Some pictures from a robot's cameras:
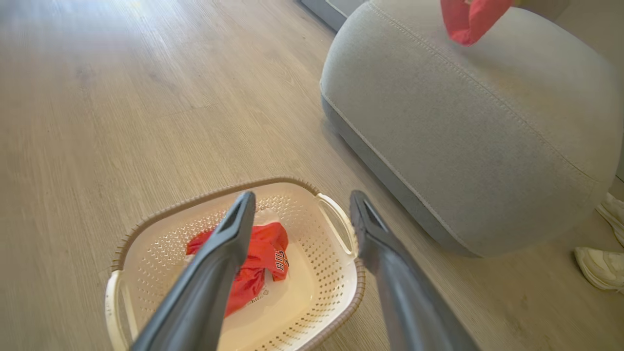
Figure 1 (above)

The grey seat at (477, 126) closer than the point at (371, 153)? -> Yep.
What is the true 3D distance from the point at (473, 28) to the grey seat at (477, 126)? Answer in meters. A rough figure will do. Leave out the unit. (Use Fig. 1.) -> 0.15
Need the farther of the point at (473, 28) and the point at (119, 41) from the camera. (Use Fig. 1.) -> point at (119, 41)
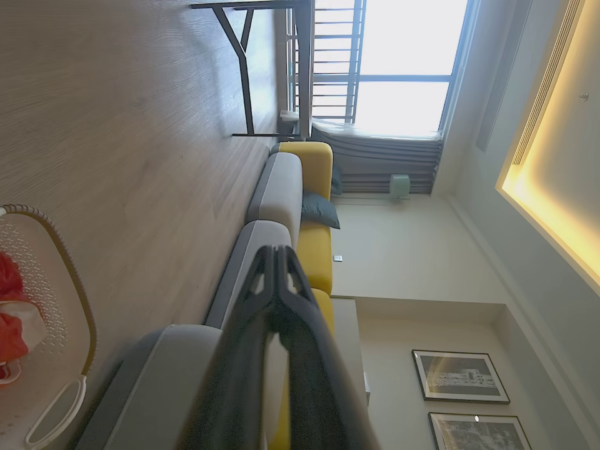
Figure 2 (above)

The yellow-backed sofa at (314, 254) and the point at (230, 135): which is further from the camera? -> yellow-backed sofa at (314, 254)
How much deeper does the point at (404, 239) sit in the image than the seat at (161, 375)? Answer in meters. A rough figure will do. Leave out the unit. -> 2.65
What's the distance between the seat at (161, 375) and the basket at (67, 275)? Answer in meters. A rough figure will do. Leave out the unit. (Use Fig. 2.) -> 0.36
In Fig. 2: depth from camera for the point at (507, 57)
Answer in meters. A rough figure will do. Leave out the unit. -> 3.06
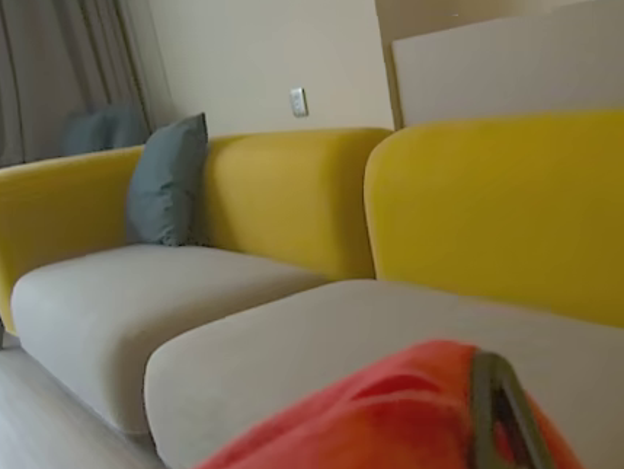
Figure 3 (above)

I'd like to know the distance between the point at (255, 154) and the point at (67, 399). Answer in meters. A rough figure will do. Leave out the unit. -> 0.89
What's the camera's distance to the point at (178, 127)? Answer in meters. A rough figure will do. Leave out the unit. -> 2.46
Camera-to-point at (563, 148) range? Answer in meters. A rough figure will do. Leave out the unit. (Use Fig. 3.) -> 1.20
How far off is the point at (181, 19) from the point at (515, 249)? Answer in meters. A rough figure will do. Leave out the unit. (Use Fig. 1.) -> 1.19
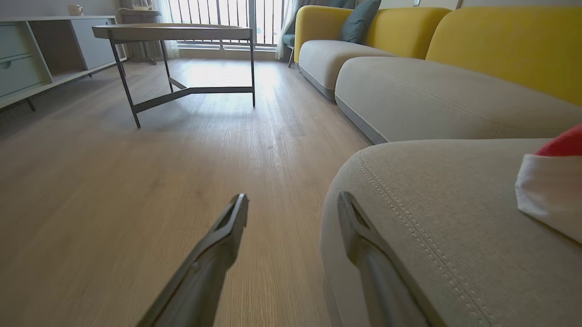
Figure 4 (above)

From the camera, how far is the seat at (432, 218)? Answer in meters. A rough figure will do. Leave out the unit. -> 0.22
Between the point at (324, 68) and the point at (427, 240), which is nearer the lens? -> point at (427, 240)
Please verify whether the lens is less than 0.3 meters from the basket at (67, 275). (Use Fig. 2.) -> Nope.
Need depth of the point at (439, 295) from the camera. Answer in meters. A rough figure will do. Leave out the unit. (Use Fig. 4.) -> 0.18
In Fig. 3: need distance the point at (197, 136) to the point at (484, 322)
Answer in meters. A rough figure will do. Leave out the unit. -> 1.48
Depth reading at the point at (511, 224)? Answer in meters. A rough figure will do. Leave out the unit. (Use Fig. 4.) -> 0.20
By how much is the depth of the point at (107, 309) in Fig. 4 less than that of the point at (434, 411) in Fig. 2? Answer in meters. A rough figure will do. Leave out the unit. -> 1.73
